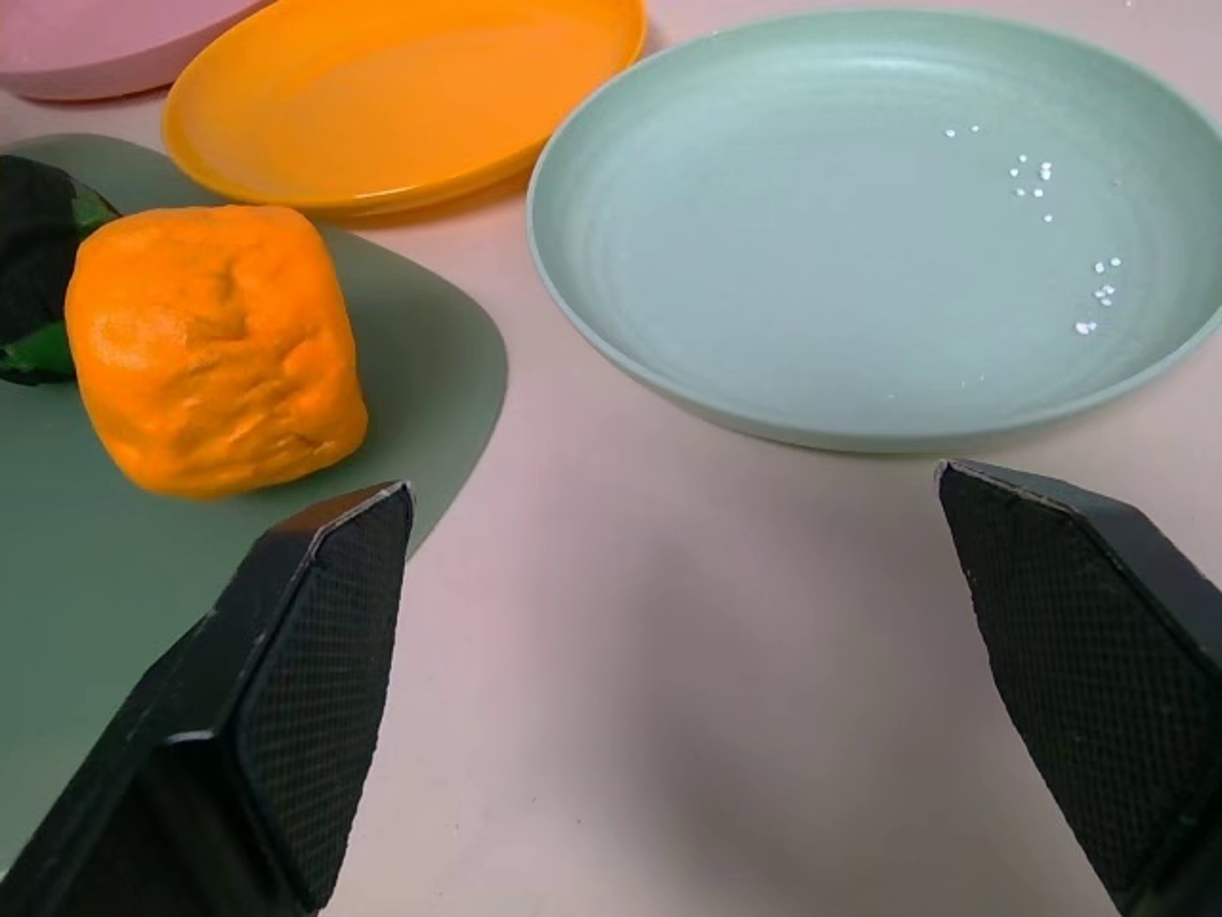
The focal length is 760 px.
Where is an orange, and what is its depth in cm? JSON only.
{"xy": [216, 350], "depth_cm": 15.4}
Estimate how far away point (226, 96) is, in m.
0.327
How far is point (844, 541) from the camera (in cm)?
16.8
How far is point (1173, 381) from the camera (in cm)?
18.3
